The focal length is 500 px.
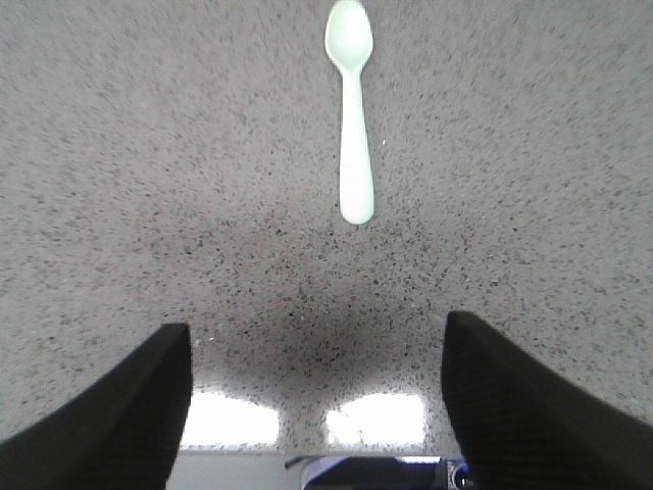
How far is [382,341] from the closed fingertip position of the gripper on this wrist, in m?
0.187

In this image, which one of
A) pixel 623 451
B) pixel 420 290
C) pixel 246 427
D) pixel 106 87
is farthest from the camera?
pixel 106 87

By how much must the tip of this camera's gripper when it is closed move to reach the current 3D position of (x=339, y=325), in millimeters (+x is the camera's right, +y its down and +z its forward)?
(14, 31, 179)

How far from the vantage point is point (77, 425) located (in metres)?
0.074

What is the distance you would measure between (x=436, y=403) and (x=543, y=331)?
78 millimetres

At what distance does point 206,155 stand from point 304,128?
6.6 centimetres

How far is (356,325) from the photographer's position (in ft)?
0.985

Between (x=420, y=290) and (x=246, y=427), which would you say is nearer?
(x=246, y=427)

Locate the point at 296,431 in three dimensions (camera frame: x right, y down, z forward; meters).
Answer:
(-0.011, 0.118, 0.284)

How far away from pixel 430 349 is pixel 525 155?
0.466ft

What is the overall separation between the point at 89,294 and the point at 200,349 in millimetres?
75

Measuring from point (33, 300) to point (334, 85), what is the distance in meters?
0.231

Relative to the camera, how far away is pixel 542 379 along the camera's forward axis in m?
0.088

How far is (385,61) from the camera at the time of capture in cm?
34.8

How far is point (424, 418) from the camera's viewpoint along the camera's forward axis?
0.288 meters

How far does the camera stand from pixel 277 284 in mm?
305

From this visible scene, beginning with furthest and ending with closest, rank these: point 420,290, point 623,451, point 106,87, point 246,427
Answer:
point 106,87 > point 420,290 > point 246,427 > point 623,451

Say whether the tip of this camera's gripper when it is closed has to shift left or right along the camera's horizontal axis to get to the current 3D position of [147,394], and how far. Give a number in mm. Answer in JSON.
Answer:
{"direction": "left", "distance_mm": 29}

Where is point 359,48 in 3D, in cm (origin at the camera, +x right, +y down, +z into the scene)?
(2.9, -11.6, 33.9)

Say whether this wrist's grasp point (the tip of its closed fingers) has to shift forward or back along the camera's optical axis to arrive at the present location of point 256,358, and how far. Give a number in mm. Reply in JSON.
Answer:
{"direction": "forward", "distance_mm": 173}

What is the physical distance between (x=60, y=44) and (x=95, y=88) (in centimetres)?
4.3

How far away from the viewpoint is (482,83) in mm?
345

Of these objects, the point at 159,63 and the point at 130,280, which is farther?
the point at 159,63

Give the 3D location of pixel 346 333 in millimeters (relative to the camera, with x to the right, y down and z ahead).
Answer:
(18, 66, 299)

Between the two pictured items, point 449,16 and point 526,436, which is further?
point 449,16

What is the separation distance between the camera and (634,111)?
342 millimetres

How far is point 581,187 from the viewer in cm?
32.7
